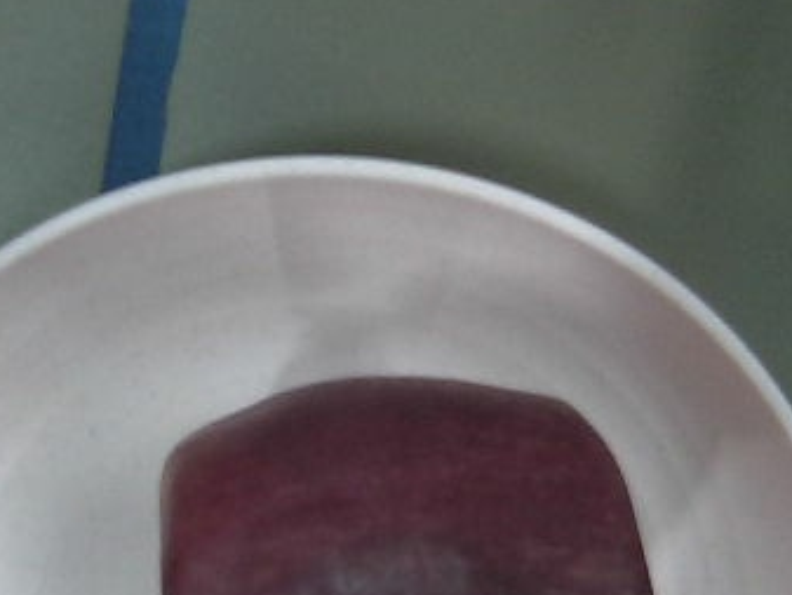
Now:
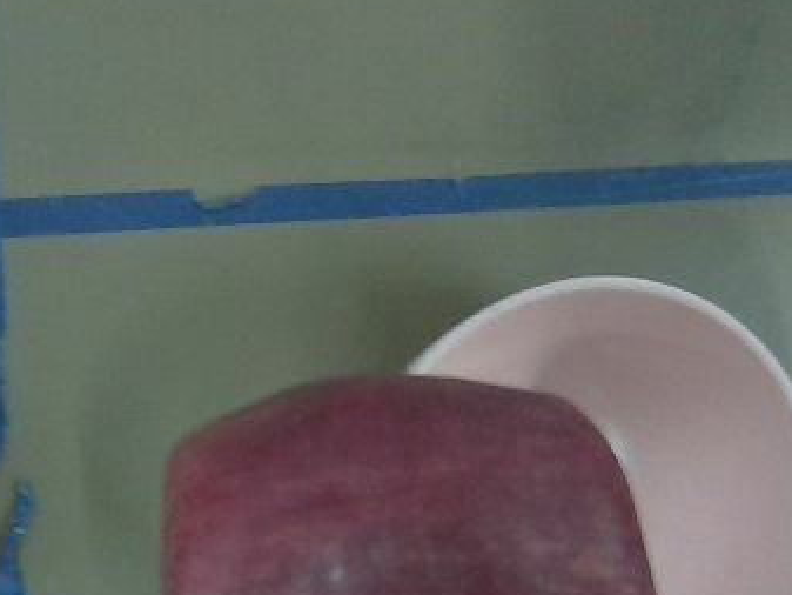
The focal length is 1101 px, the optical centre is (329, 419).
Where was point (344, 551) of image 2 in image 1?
moved
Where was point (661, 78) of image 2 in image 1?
out of view
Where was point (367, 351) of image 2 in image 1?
out of view
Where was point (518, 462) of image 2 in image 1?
moved
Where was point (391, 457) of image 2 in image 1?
moved
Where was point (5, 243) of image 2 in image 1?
out of view
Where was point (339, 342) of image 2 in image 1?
out of view
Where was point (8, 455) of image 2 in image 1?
out of view
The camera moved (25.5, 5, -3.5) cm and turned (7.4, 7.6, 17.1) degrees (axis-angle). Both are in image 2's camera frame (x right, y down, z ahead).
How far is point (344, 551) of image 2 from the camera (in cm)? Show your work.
Same point in image 1: it moved, so can't triangulate
Depth by eye ≈ 13.0 cm
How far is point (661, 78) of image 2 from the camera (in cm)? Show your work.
Same point in image 1: out of view, so can't triangulate
Depth by eye ≈ 30.5 cm
